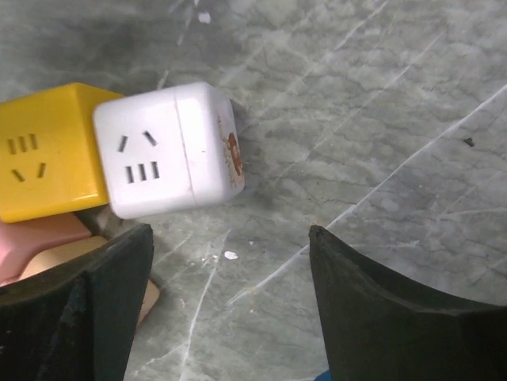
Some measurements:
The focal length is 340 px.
<question>Suppose two copies of the yellow cube plug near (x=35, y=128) slid sideways at the same speed in opposite directions. Which way, left or right, is the one that exits the photo last going?</question>
<answer>right</answer>
<question>Would a gripper entering from the right border of the photo reach the yellow cube plug sooner than one entering from the left border?</question>
<answer>no</answer>
